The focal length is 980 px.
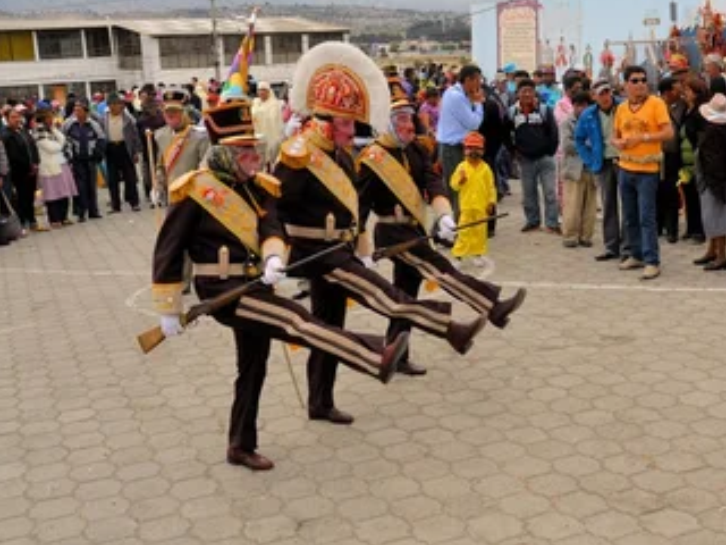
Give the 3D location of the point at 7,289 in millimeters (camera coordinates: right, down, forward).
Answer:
(-3852, 202, 11330)

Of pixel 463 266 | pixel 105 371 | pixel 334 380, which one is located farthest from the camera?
pixel 463 266

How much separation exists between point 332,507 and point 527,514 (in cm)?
99

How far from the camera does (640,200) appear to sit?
9005mm

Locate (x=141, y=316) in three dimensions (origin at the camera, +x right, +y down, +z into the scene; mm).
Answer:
(-2017, 417, 9363)

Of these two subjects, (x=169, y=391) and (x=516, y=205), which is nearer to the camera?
(x=169, y=391)

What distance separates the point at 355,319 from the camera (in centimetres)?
847

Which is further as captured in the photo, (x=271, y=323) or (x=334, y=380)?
(x=334, y=380)

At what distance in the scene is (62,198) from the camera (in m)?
15.8

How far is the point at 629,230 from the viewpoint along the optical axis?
9.42m

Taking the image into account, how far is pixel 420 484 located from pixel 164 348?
3.59 m

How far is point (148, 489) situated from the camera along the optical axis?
17.6ft

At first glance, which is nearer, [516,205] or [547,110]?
[547,110]

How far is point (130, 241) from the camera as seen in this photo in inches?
555

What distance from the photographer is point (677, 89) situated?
32.2 ft

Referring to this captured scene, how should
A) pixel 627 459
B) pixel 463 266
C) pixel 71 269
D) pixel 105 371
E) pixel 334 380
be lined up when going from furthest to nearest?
pixel 71 269 → pixel 463 266 → pixel 105 371 → pixel 334 380 → pixel 627 459

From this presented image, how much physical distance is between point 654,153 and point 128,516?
5.85 meters

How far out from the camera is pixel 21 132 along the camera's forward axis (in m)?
14.9

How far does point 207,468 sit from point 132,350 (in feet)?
9.38

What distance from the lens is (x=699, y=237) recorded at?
10541mm

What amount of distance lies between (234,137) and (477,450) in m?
2.15

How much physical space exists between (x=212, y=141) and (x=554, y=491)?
2.59 m

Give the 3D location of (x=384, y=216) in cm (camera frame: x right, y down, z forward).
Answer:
(15, -36, 649)
